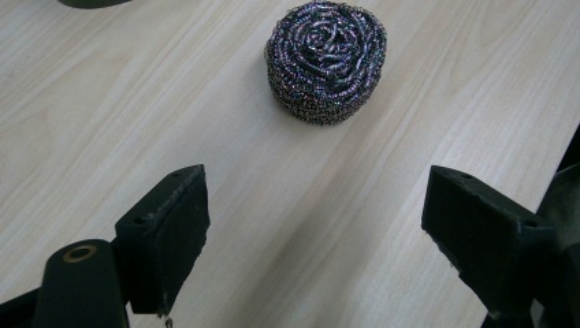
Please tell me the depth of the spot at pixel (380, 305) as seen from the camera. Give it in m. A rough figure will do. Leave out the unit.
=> 0.14
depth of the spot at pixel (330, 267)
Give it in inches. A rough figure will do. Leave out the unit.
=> 6
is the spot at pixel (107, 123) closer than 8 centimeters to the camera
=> no
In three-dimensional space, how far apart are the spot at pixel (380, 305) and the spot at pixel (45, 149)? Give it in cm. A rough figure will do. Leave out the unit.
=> 19
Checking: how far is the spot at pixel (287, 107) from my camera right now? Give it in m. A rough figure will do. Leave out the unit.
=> 0.16
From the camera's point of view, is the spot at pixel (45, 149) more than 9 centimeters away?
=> yes
